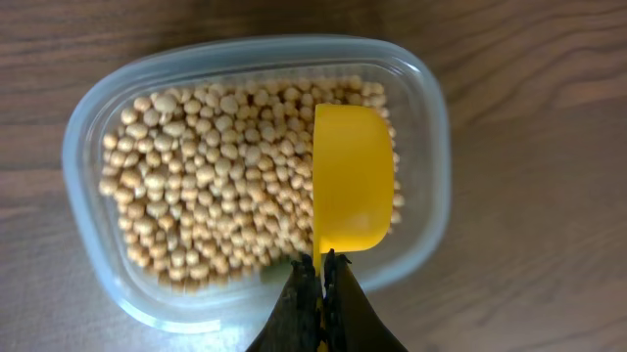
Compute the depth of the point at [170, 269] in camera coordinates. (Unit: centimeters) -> 14.3
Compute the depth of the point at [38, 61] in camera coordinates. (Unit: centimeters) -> 16.6
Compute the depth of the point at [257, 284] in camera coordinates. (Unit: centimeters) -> 15.3
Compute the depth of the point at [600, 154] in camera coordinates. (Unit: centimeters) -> 27.7
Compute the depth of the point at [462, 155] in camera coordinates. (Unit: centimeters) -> 24.2
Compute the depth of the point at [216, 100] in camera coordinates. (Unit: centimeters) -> 14.2
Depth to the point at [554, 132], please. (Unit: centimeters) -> 26.0
